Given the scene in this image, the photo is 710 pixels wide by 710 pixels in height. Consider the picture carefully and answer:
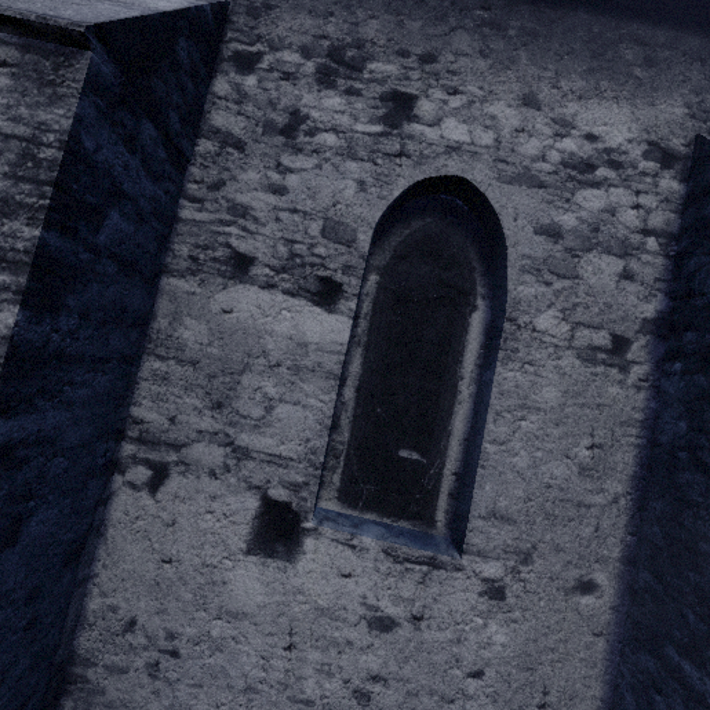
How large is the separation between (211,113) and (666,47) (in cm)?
345

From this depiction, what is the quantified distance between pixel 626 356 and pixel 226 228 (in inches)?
120

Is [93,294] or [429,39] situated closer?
[93,294]

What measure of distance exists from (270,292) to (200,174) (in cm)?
102

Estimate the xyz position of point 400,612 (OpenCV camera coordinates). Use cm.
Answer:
(32, 177, 310)

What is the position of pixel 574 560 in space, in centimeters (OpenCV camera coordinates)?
(153, 143, 310)

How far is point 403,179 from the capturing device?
3198 millimetres

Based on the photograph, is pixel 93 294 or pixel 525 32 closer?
pixel 93 294

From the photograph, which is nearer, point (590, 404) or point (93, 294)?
point (93, 294)

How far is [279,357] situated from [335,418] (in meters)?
0.72

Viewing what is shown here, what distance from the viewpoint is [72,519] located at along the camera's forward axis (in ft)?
9.05

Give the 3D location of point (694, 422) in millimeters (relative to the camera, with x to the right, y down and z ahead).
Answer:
(2138, 419, 2757)

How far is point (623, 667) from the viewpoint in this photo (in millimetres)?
3014

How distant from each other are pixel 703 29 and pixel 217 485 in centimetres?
494

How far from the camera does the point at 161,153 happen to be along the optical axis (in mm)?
2838

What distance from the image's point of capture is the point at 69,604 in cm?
295

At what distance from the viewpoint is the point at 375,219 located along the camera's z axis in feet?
10.5

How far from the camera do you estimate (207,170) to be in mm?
3212

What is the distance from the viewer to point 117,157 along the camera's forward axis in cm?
241

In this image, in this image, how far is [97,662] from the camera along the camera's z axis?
3.11 metres

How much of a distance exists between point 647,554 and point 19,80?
14.7 feet
